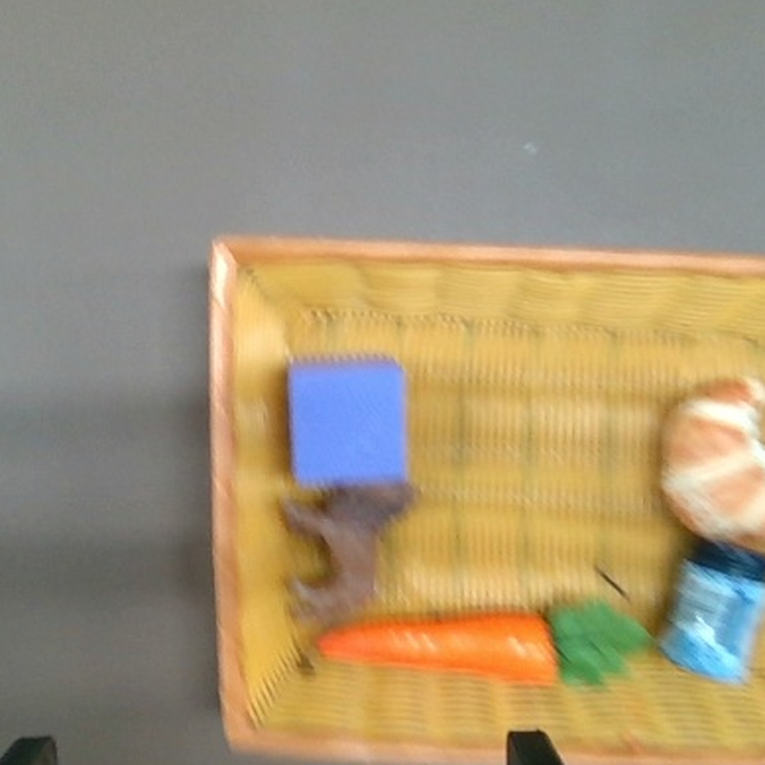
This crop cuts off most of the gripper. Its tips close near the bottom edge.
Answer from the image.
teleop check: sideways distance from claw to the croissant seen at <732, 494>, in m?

right by 0.236

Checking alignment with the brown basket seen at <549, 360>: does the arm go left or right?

right

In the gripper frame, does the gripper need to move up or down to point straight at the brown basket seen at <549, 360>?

up

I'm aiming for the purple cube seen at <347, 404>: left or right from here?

right

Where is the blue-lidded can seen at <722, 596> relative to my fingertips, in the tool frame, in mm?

right by 236 / down by 47 / forward by 267

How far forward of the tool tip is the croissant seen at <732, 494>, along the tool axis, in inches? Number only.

10.4

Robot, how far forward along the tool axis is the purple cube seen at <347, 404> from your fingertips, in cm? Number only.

24.5

